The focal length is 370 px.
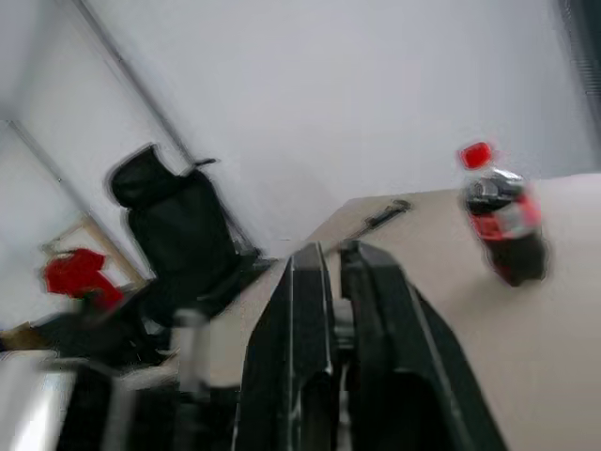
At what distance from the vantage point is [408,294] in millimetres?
72

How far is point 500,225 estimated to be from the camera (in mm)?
338

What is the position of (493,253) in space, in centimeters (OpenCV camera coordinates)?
(19.5, 2.8, 36.1)

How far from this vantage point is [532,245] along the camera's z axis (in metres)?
0.34

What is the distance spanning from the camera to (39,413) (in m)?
0.12

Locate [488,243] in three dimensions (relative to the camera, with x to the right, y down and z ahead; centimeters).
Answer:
(18.8, 1.9, 35.8)

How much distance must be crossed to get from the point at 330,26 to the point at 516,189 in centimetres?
67.6

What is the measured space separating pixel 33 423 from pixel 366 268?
0.12 metres

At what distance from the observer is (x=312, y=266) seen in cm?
8.0

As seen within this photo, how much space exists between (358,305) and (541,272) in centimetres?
36.2

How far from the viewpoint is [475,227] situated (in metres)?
0.36

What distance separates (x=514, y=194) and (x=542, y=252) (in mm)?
66

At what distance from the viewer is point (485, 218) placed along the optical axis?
0.34 meters

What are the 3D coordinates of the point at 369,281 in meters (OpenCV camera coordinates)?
(0.015, 0.011, 0.075)

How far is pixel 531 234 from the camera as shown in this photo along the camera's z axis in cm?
33.8

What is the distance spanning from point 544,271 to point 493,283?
0.05 meters

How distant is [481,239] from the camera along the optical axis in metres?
0.36

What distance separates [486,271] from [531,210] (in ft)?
0.33
